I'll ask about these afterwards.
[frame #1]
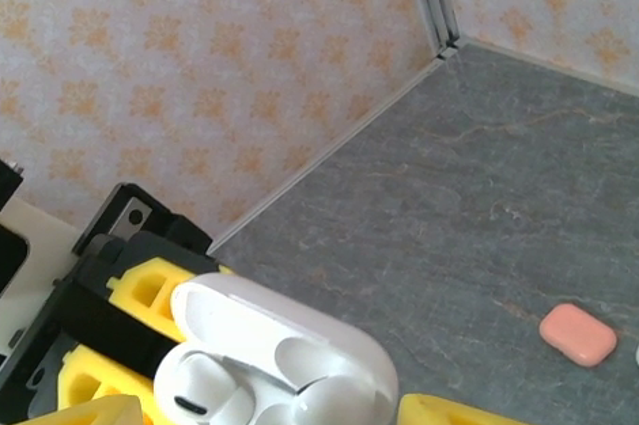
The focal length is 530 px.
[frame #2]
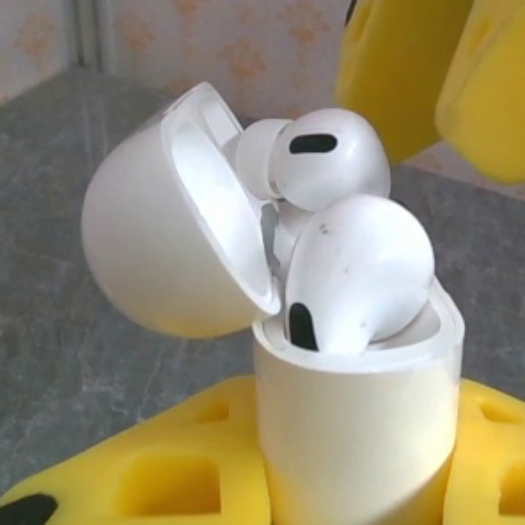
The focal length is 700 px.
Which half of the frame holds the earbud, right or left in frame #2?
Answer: right
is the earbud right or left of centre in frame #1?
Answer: left
